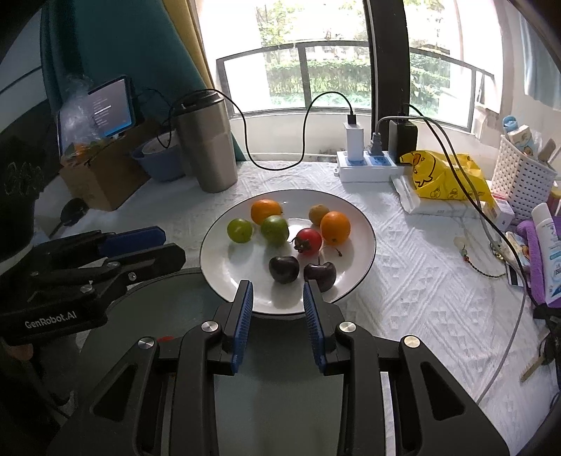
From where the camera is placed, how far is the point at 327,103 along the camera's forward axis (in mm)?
1667

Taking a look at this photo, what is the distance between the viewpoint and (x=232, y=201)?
13.27 inches

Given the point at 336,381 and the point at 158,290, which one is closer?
the point at 336,381

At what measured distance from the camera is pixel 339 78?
1.450 m

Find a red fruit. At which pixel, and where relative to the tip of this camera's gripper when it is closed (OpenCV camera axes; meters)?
(309, 240), offset (0.029, -0.025, 0.075)

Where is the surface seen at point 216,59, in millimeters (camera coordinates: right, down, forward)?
(-568, -1581, 1492)

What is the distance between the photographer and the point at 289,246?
0.238 meters

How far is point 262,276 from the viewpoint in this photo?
0.212 m

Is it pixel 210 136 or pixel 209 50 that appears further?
pixel 209 50

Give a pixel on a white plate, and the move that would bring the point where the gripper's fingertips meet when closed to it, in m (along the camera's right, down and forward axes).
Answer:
(358, 225), offset (0.086, -0.041, 0.093)

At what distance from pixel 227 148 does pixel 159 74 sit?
13.35 inches

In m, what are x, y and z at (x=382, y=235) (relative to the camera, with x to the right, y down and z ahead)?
(0.124, 0.007, 0.234)

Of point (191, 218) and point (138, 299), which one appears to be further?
point (191, 218)

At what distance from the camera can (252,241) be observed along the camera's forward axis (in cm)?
25.0

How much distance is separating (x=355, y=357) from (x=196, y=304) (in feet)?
0.595

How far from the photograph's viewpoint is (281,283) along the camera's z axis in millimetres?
198

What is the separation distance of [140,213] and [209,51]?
6.628ft

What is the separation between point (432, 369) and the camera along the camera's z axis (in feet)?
0.156

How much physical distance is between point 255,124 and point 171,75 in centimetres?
164.4

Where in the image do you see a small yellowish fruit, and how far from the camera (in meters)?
(317, 213), 0.247 meters
